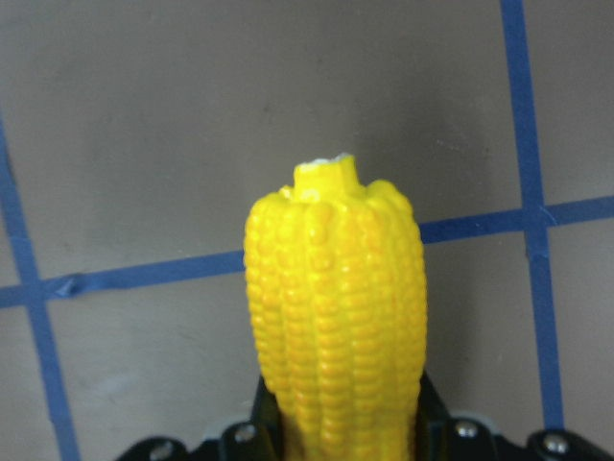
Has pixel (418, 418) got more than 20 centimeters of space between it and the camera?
No.

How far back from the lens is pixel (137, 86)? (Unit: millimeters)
~197 millimeters.

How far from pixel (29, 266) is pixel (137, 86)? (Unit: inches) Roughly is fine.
~4 inches.

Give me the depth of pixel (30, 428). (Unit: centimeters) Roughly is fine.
~22 centimeters.

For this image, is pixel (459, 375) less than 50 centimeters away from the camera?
Yes.

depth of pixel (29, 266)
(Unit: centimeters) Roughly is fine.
~21 centimeters.

